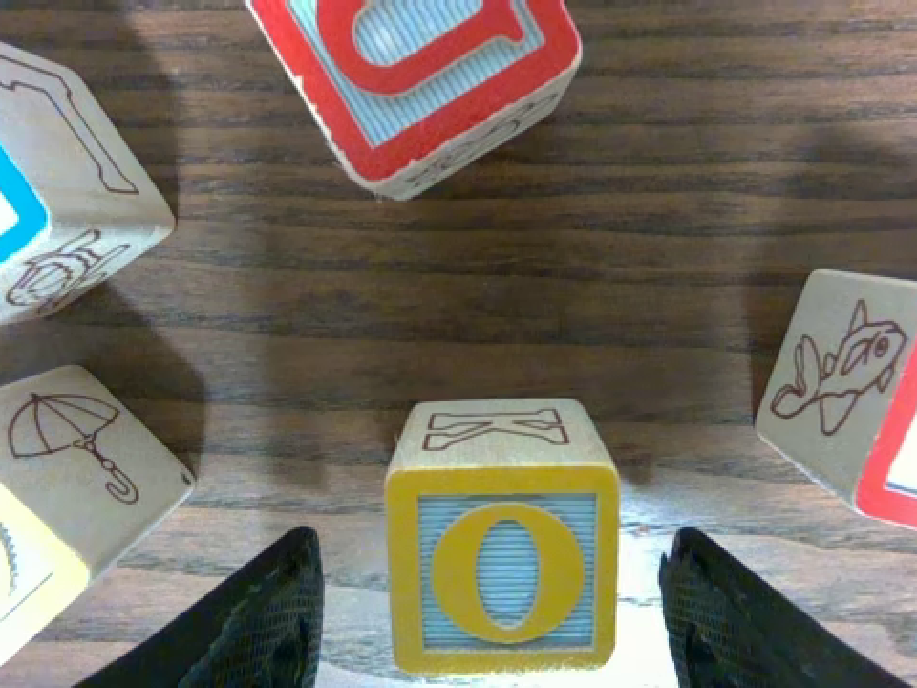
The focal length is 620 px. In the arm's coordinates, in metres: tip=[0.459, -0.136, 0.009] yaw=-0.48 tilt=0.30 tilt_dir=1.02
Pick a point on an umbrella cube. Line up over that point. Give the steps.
Umbrella cube: at (6, 507)
Spot straight below the gripper: (481, 563)
Offset right in the picture ≈ -0.061 m
Offset up in the picture ≈ 0.015 m
Picture right, in the arm's axes = (cos(yaw), sin(yaw)) = (cos(-0.48), sin(-0.48)) = (0.887, -0.462)
Picture up, in the arm's axes = (-sin(yaw), cos(yaw)) = (0.462, 0.887)
Move = offset right × picture right + offset up × picture up = -0.061 × (0.887, -0.462) + 0.015 × (0.462, 0.887) = (-0.047, 0.041) m
Goal = tip + move = (0.459, -0.136) + (-0.047, 0.041) = (0.412, -0.095) m
Length of the move = √((-0.047)² + 0.041²) = 0.062 m
Lined up before moving (within 0.02 m)? 0.062 ≥ 0.02, so no
